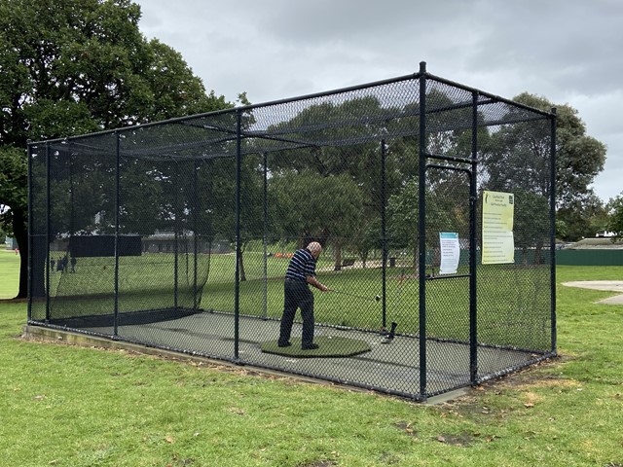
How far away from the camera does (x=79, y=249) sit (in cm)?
929

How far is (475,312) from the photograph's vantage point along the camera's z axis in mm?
5891

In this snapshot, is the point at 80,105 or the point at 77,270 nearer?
the point at 77,270

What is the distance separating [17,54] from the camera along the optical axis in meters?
14.8

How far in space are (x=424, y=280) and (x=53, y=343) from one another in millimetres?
6151

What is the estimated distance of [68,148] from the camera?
941cm

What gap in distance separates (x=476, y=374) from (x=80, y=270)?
6.30 metres

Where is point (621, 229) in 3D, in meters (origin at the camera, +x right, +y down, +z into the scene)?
(18.29, -0.26, 34.91)

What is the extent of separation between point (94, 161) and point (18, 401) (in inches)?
190

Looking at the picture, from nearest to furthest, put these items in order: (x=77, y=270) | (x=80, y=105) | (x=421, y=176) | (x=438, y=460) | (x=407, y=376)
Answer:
1. (x=438, y=460)
2. (x=421, y=176)
3. (x=407, y=376)
4. (x=77, y=270)
5. (x=80, y=105)

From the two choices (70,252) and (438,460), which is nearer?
(438,460)

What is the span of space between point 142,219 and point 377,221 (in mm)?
3881

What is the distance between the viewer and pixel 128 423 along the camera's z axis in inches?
189

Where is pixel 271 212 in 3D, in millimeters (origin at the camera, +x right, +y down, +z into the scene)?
(-682, -353, 9992)

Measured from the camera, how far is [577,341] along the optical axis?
8.28 metres

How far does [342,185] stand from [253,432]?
4201mm

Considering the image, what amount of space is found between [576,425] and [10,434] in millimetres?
4415

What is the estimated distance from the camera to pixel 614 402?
208 inches

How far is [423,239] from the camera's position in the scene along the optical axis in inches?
207

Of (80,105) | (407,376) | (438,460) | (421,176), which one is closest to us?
(438,460)

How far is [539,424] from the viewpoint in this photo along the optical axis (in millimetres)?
4684

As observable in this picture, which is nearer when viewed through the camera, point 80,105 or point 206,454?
point 206,454

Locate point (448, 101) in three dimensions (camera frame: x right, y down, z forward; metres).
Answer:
(1.34, -1.29, 5.80)
